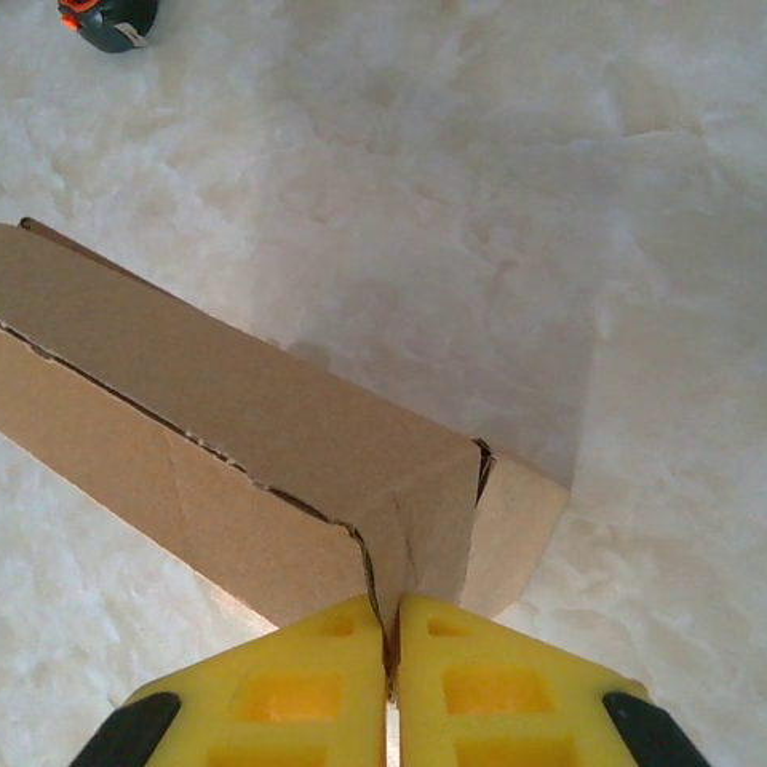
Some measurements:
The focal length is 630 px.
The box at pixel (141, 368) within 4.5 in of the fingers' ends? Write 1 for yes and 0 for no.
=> 1
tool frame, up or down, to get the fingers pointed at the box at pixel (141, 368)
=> up
